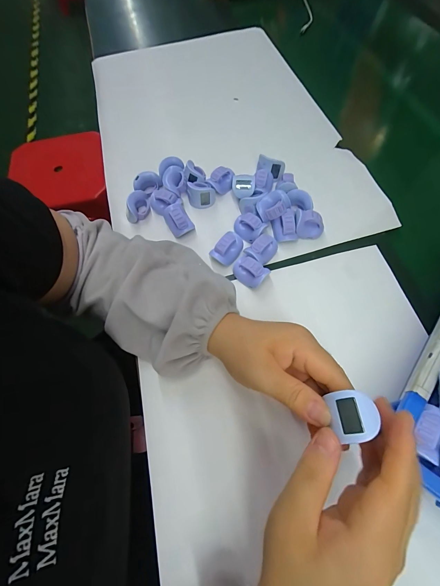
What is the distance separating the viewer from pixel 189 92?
2.281 feet

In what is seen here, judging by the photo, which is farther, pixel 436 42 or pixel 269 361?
pixel 436 42

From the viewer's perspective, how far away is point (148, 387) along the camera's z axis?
30.4 centimetres

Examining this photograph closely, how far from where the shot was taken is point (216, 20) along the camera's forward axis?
0.727 meters

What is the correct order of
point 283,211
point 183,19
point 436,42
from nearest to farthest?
point 283,211, point 183,19, point 436,42

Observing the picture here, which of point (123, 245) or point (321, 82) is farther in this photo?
point (321, 82)

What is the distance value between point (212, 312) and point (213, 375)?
8.9 cm

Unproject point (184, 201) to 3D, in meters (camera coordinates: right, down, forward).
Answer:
(-0.050, -0.131, 0.389)

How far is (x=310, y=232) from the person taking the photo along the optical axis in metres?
0.345

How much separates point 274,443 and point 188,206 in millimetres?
309

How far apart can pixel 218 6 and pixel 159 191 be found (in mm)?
680

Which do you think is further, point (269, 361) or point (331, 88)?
point (331, 88)

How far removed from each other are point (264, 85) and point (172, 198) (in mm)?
539

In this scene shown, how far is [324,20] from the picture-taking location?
30.45 inches

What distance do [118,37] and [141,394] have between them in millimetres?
930

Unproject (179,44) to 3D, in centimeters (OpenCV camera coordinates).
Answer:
(-8.7, -52.7, 56.1)

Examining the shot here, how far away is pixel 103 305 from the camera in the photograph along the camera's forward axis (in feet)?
0.904

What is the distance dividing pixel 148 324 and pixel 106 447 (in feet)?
0.592

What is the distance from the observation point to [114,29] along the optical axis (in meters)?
0.717

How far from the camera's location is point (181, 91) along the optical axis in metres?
0.686

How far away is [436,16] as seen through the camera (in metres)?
0.954

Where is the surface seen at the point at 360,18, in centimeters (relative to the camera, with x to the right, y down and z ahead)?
(43.1, -84.6, 79.9)

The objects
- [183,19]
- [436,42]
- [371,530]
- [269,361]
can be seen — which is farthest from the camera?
[436,42]
